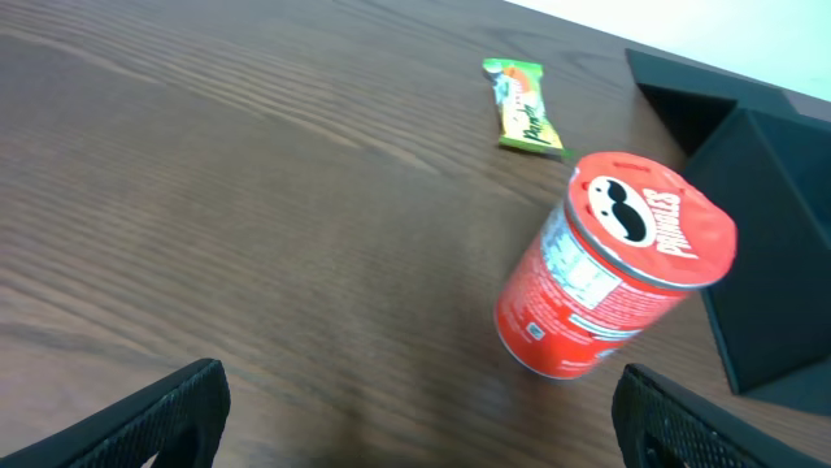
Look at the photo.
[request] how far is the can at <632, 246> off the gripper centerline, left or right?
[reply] right by 8.3 cm
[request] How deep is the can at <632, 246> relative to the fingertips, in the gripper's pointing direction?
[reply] approx. 7.2 cm
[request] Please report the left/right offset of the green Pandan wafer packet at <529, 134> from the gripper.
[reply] right by 8.6 cm
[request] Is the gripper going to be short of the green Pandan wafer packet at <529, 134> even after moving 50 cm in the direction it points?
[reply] no
